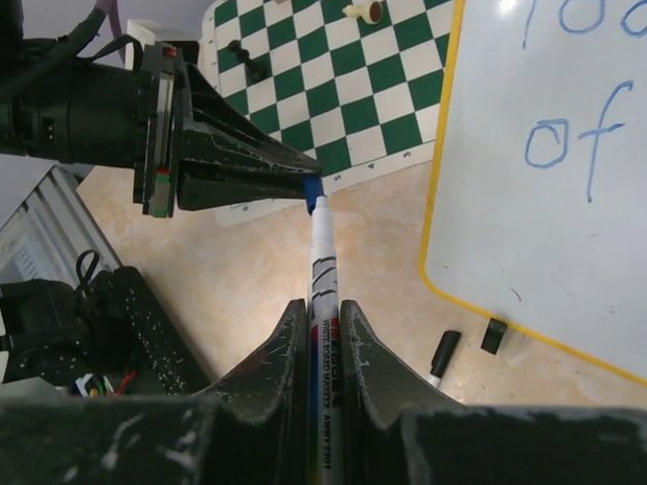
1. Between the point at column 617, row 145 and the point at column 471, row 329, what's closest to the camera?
The point at column 617, row 145, I think.
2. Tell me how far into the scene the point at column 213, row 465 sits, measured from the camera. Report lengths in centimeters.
It's roughly 3.2 cm from the lens.
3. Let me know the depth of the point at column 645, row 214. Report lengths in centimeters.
That's 25.0 cm.
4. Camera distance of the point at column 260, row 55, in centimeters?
Close to 55.4 cm.
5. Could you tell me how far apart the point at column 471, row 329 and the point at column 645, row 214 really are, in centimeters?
16.7 cm or so.
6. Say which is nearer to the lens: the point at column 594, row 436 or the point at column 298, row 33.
the point at column 594, row 436
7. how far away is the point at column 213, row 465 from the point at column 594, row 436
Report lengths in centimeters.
2.7 cm or so.
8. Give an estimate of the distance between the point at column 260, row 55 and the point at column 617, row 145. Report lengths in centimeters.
I'd say 42.9 cm.
